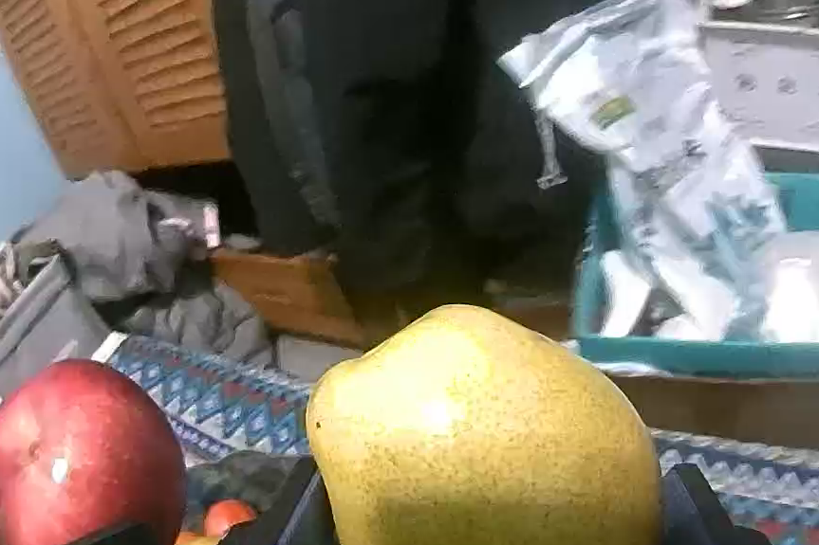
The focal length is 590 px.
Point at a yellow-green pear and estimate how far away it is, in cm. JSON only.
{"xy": [487, 469], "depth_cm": 8.8}
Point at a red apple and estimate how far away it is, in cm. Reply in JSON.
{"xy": [76, 456], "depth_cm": 11.8}
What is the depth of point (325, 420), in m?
0.103
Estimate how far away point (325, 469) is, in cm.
10.3
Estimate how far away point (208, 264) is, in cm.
107.1
